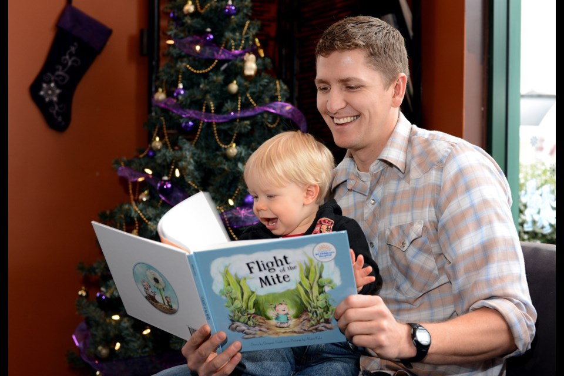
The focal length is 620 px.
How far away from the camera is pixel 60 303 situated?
368cm

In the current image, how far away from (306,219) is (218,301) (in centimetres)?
52

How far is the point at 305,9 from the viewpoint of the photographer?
3.77 m

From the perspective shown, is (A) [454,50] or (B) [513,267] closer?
(B) [513,267]

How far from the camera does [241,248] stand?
118 centimetres

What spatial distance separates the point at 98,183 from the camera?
149 inches

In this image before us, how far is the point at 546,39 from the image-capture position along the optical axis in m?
2.77

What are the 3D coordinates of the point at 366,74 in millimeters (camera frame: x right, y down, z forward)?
(221, -296, 1619)

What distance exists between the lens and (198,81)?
117 inches

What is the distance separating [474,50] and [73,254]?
8.27 ft

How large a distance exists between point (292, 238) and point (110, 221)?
244 centimetres

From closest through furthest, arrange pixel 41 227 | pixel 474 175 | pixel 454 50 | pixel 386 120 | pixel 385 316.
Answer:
pixel 385 316 → pixel 474 175 → pixel 386 120 → pixel 454 50 → pixel 41 227

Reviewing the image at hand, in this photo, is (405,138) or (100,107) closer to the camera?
(405,138)

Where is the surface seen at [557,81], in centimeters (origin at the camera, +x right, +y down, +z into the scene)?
(35, -14, 79)

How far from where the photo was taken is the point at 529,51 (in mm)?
2816

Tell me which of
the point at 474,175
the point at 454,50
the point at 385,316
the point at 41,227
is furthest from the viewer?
the point at 41,227

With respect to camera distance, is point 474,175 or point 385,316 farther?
point 474,175

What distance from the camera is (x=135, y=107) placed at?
12.7 ft

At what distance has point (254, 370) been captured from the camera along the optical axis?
61.5 inches

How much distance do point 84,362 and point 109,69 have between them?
1.73 m

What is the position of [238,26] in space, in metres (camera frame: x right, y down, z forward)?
(-0.20, -0.77, 2.96)

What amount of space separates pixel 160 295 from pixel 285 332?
0.30 meters

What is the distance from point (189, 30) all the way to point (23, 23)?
3.81 feet
